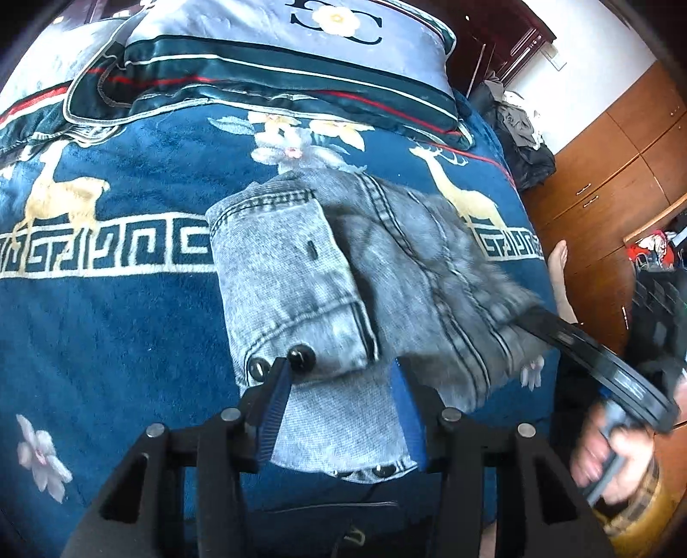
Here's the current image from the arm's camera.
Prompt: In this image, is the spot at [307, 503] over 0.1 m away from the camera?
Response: Yes

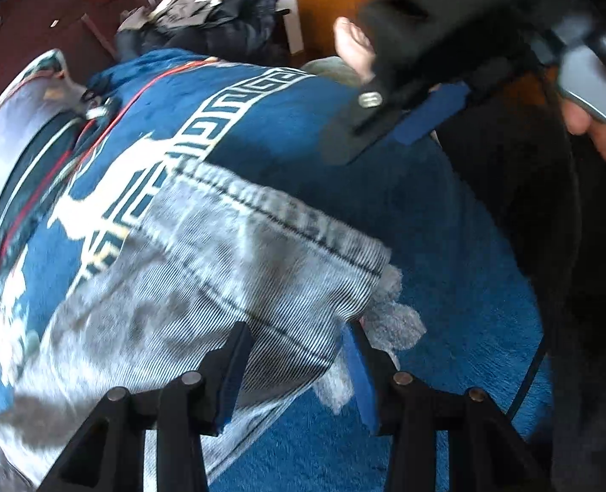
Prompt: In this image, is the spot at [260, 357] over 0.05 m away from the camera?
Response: Yes

